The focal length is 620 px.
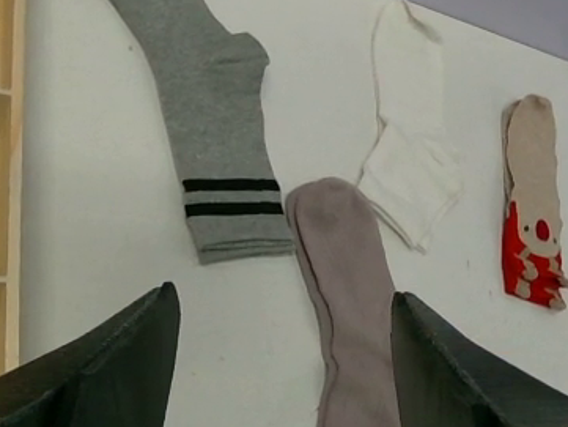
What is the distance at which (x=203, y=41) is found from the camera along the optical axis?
48.8cm

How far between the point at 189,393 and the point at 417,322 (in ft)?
0.998

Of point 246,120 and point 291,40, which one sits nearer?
point 246,120

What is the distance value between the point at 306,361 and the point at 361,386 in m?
0.050

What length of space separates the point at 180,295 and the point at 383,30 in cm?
35.3

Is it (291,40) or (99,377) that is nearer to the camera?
(99,377)

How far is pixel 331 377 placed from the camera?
451mm

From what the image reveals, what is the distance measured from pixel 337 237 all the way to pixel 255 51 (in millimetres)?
162

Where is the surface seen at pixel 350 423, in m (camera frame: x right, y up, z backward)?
(0.049, -0.154, -0.447)

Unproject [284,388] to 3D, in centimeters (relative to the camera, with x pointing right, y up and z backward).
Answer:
(0.0, -12.3, -43.1)

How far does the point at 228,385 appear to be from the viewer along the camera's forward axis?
0.410 meters

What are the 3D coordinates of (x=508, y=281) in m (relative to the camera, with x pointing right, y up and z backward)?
(0.219, -0.066, -0.588)

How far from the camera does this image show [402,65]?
61.2cm

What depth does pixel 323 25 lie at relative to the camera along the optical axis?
0.578m

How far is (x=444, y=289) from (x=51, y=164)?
1.117 feet

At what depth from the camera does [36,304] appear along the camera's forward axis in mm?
368

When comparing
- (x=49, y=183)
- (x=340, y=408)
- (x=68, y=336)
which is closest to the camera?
(x=68, y=336)

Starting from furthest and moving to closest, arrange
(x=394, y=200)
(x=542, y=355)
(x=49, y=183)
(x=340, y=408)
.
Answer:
(x=542, y=355), (x=394, y=200), (x=340, y=408), (x=49, y=183)

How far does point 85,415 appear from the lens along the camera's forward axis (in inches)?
3.52

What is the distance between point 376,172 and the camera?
543 mm

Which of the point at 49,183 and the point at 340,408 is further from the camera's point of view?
the point at 340,408

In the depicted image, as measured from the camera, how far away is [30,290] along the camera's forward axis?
0.368m

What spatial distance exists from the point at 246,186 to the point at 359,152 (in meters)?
0.133
